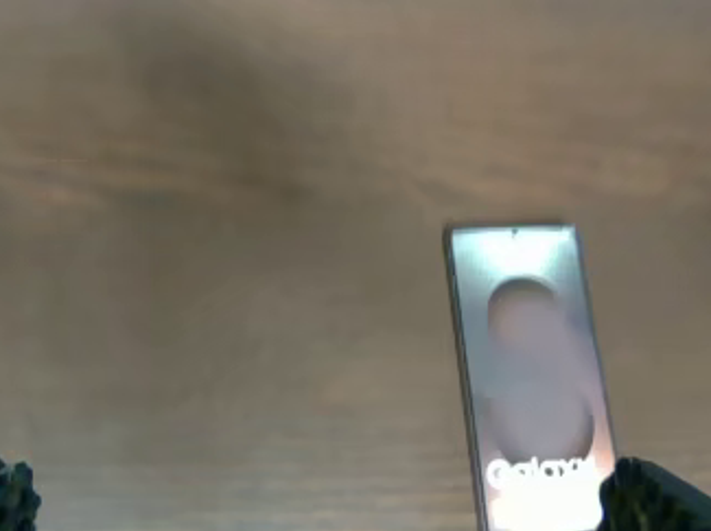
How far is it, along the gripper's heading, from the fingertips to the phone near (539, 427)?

22.0 centimetres

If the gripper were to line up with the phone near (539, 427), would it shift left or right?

right

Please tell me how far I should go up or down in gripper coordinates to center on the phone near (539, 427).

down 17.3 centimetres

